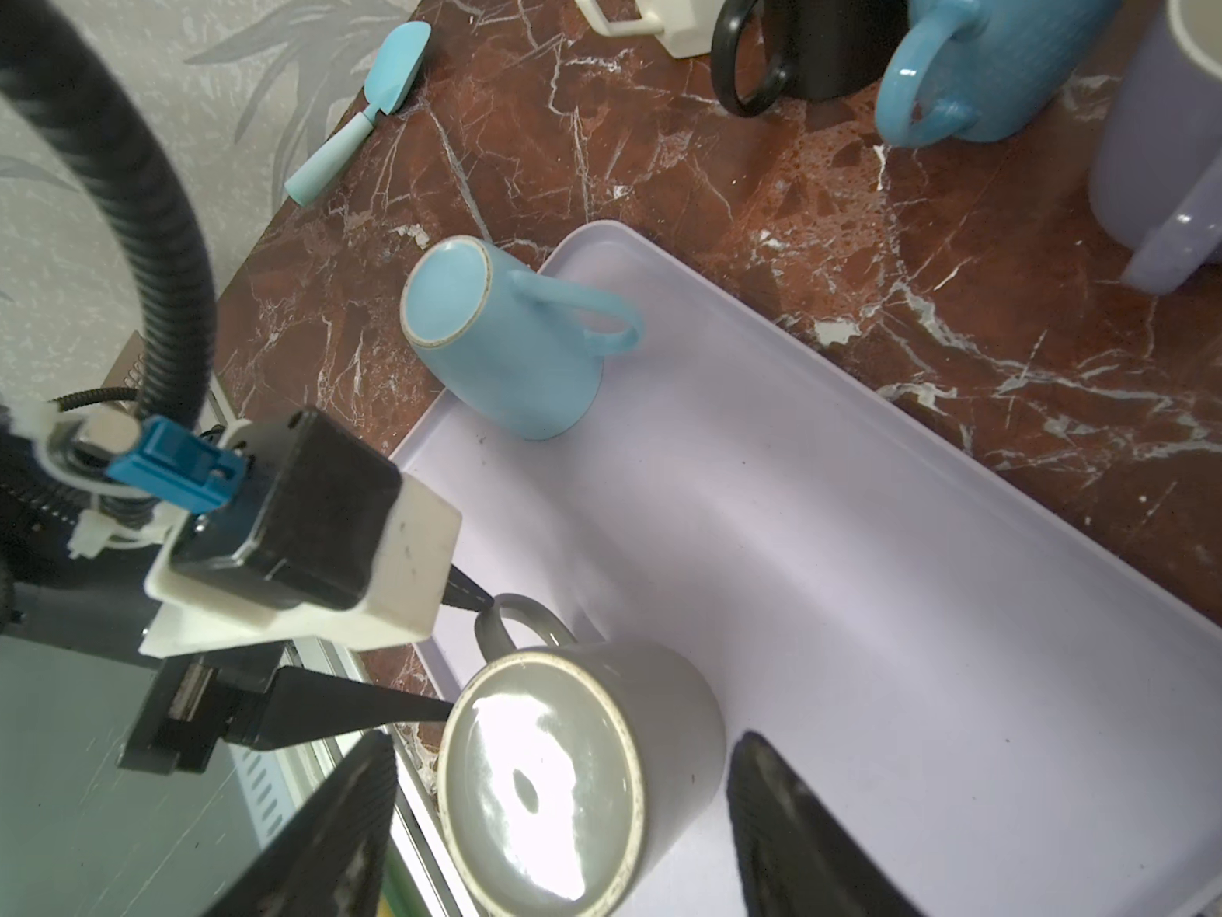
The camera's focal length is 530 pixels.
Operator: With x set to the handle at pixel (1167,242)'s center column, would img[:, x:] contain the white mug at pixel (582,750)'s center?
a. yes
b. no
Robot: b
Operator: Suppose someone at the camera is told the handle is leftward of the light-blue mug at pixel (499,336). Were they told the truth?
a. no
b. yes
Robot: a
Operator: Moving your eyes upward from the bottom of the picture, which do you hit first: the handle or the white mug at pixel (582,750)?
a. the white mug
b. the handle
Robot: a
